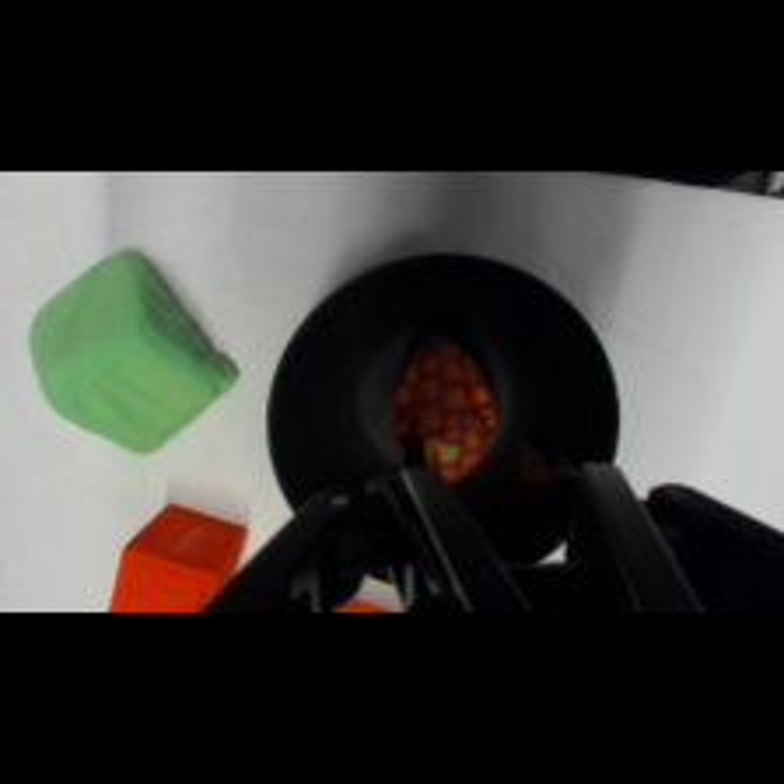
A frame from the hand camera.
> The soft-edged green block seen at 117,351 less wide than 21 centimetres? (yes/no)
Yes.
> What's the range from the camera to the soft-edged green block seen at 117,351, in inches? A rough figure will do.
9
